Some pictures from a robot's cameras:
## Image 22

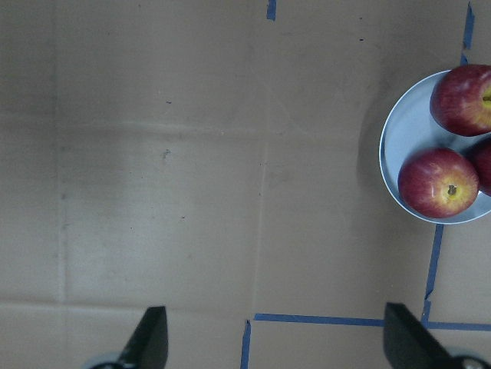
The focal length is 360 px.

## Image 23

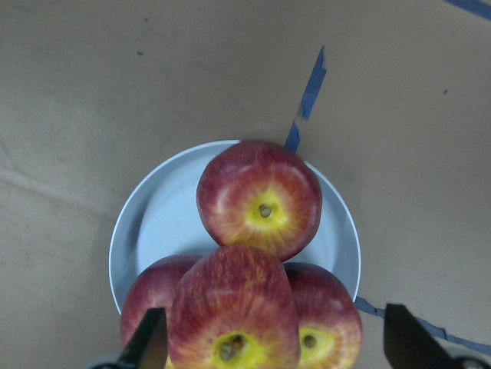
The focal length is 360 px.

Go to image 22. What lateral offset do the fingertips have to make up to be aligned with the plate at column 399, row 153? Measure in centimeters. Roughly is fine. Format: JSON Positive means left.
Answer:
{"left_cm": -17}
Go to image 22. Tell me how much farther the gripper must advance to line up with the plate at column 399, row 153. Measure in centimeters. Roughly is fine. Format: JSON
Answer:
{"estimate_cm": 28}
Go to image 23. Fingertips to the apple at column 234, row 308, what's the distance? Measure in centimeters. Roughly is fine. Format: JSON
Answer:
{"estimate_cm": 2}
